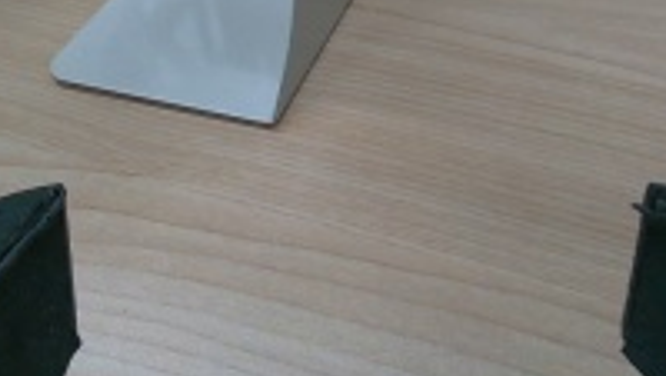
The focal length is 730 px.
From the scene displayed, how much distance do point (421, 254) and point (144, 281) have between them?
2.66 inches

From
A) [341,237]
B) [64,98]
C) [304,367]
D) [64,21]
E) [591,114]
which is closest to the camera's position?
[304,367]

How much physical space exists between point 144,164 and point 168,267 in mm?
37

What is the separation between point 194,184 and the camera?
0.638 feet

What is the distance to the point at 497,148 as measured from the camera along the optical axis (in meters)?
0.194

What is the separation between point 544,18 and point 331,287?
116mm

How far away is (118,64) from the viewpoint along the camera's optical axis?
8.87 inches

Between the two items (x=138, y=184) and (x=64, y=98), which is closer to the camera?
(x=138, y=184)

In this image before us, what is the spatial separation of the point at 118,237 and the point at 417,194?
0.078 meters

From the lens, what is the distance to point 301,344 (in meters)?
0.161

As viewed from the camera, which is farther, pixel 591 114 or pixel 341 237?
pixel 591 114

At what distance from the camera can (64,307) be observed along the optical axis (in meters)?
0.091

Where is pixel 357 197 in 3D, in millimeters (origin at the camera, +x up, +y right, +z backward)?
(-3, 6, -187)

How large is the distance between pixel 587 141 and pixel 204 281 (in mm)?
106

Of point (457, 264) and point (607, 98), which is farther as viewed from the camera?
point (607, 98)

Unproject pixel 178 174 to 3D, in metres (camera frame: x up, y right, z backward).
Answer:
(0.004, -0.043, -0.197)

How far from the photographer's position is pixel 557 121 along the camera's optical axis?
0.653ft

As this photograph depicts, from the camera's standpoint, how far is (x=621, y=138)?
0.193 m

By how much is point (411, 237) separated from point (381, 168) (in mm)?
24

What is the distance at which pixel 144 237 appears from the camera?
184mm

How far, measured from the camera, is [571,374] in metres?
0.153

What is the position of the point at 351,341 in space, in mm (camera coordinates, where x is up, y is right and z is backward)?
(-34, 4, -161)

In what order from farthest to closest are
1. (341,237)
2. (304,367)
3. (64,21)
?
(64,21)
(341,237)
(304,367)
